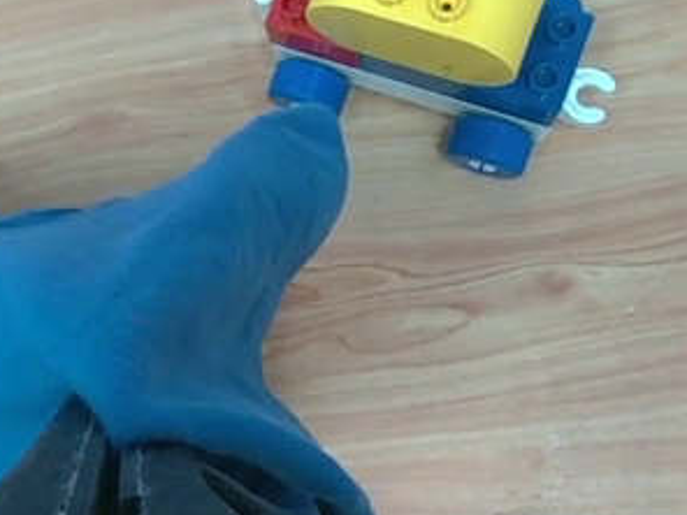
Say which is nearer to the lens: the surface at (x=407, y=395) or the surface at (x=140, y=458).
the surface at (x=140, y=458)

depth of the surface at (x=613, y=233)
35.8 centimeters

How far is the surface at (x=242, y=365) from me, looking through this camera?
15.6 centimeters

Which one's further back, the surface at (x=511, y=202) or the surface at (x=152, y=483)?
the surface at (x=511, y=202)

Please tell me the depth of the surface at (x=82, y=70) as seen from the camera.
37.2 centimeters

